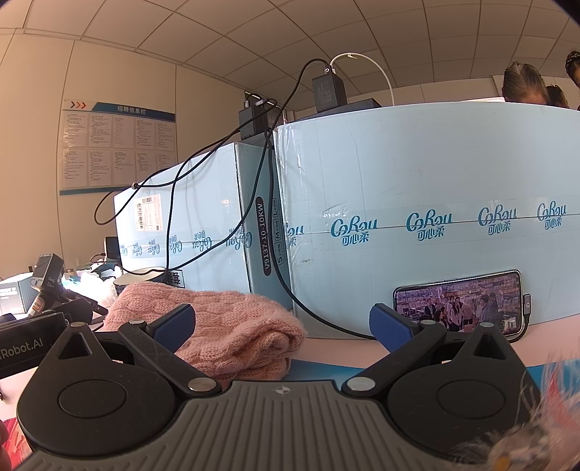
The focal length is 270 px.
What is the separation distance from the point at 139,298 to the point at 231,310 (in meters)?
0.104

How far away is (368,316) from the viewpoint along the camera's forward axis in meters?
0.301

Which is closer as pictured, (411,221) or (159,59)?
(411,221)

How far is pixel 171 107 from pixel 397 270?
270.1 centimetres

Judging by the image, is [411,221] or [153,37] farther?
[153,37]

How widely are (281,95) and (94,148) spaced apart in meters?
2.776

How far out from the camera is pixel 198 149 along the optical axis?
2.599 m

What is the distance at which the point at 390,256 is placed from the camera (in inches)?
11.15

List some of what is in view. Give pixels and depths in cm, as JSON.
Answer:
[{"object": "sweater", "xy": [225, 322], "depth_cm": 25.0}, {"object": "lit screen", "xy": [459, 303], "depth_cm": 24.4}]

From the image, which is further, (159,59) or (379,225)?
(159,59)

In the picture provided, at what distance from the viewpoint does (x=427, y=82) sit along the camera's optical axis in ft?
9.901

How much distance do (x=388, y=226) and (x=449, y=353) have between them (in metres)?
0.224

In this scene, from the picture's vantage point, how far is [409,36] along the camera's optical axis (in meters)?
1.968

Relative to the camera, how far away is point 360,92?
3.557 meters

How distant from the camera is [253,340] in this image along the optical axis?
0.713 ft

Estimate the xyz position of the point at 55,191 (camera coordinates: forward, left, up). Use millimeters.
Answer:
(1407, 1603, 356)

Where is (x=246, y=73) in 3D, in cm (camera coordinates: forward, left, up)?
(277.9, 40.2, 202.0)

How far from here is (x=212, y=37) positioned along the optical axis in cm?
195.0
